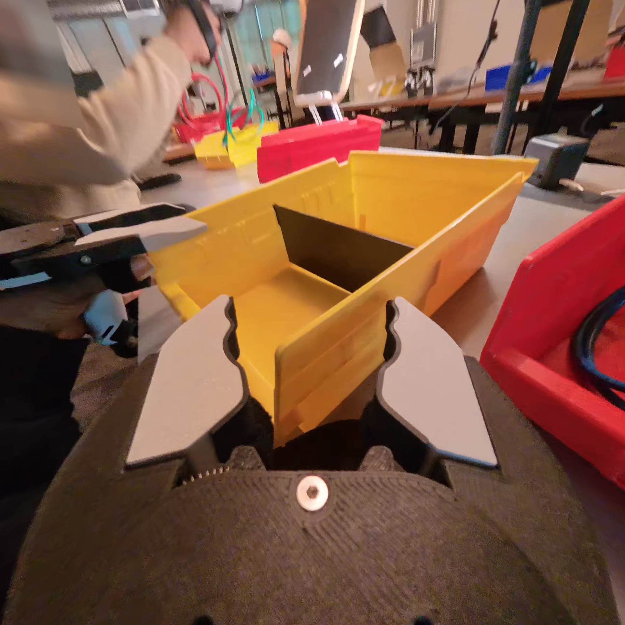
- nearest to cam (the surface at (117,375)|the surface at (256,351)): the surface at (256,351)
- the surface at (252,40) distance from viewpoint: 4.88 m
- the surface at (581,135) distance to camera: 1.22 m
